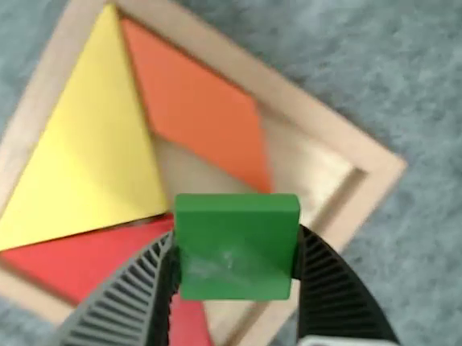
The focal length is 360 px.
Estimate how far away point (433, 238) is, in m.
0.133
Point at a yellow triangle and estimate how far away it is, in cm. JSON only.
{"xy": [91, 177], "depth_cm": 12.8}
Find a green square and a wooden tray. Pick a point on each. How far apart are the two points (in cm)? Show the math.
Green square: pixel (236, 239), depth ≈ 11.2 cm
Wooden tray: pixel (340, 172), depth ≈ 12.6 cm
Difference across the image ≈ 4.2 cm
Depth difference = 12.6 - 11.2 = 1.4 cm
Distance = √(difference across the image² + depth difference²) = √(4.2² + 1.4²) = 4.4 cm
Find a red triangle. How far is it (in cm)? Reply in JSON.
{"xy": [72, 265], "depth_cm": 13.8}
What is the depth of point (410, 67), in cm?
11.6
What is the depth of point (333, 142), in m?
0.122
